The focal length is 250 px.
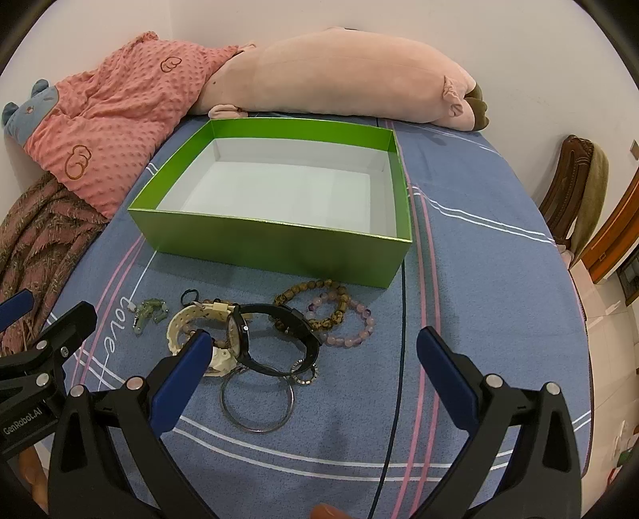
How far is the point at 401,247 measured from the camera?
0.182m

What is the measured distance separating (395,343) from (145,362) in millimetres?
236

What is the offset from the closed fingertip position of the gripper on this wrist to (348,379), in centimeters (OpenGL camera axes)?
(2.6, -6.1, -5.4)

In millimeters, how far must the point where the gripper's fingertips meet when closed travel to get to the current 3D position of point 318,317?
88

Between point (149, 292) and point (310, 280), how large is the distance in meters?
0.177

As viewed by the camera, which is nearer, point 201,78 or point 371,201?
point 371,201

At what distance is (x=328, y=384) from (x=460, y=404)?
0.134 meters

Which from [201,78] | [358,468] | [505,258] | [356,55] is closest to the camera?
[358,468]

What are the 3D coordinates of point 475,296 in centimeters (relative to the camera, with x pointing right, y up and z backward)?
(17.7, -4.0, -22.9)

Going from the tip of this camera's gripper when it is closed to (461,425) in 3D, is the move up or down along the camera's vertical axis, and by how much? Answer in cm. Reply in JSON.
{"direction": "down", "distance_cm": 2.0}

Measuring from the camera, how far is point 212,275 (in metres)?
0.238

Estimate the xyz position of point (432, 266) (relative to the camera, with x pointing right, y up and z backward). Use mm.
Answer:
(129, -7, -249)

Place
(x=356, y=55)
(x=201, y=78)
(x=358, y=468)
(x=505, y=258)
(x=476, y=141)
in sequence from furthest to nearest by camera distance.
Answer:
(x=476, y=141) > (x=201, y=78) > (x=356, y=55) > (x=505, y=258) > (x=358, y=468)

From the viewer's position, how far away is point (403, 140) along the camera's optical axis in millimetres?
424

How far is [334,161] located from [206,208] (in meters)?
0.192

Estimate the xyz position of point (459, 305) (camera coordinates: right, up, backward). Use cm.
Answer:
(15.0, -4.7, -22.2)

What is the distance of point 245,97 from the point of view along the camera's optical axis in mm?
426

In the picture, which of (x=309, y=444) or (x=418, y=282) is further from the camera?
(x=418, y=282)

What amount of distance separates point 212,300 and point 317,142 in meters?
0.251

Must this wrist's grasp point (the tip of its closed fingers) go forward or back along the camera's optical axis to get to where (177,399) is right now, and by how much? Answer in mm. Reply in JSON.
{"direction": "back", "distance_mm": 61}

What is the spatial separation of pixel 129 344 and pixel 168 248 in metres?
0.116

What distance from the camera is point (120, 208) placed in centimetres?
28.5

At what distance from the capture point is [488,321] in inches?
8.29

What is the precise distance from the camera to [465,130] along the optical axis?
494mm

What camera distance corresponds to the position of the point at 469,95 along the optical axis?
448 millimetres

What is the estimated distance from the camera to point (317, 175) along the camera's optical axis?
13.19 inches
